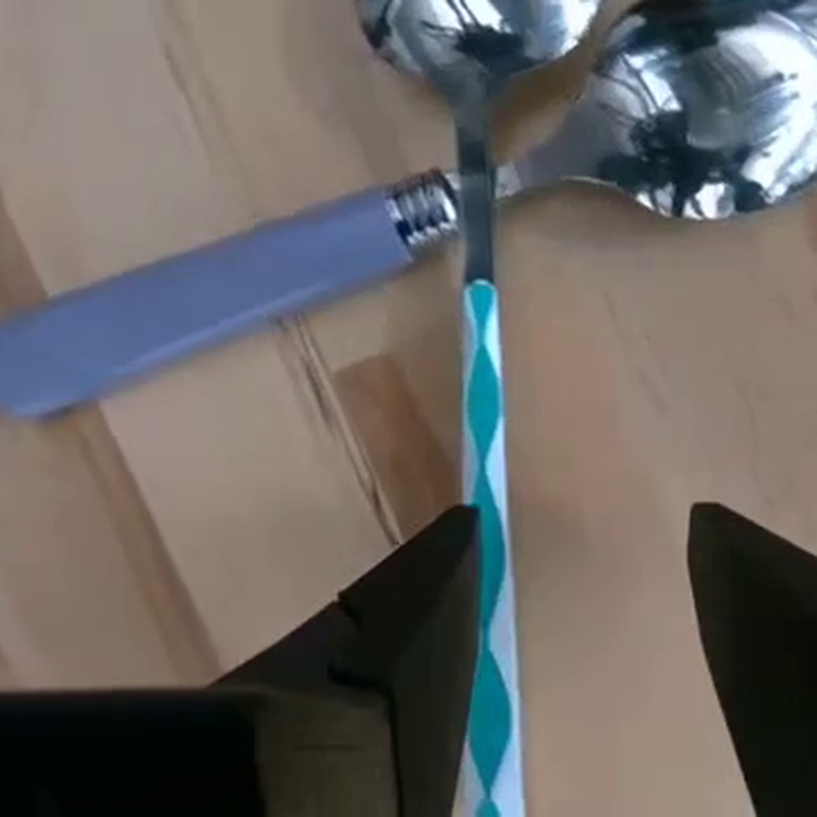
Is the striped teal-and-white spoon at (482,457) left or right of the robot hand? left
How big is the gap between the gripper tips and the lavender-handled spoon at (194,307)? 7 centimeters
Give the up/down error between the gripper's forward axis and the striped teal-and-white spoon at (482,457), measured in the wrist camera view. 1 centimeter up
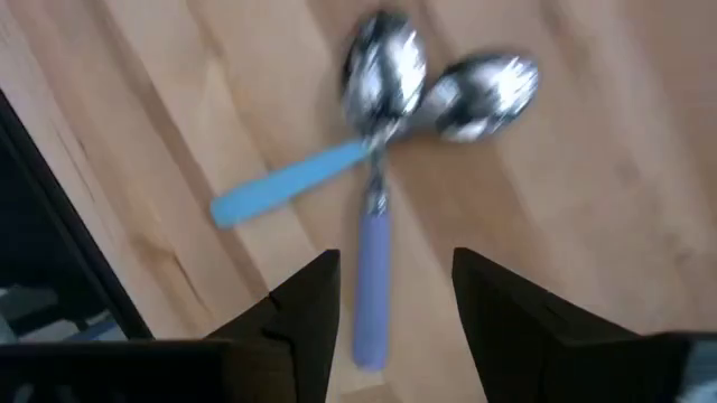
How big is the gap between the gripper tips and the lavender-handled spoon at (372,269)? 6 centimeters
